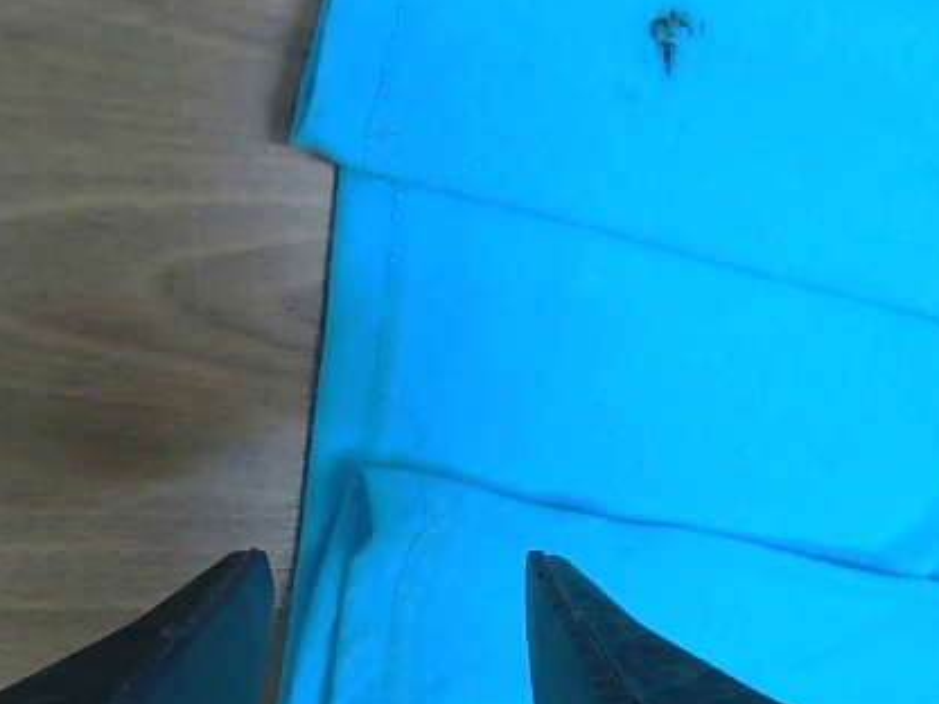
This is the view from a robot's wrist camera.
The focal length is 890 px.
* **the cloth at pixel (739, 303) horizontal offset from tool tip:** 3.1 in to the right
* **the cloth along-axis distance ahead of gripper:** 3.2 in
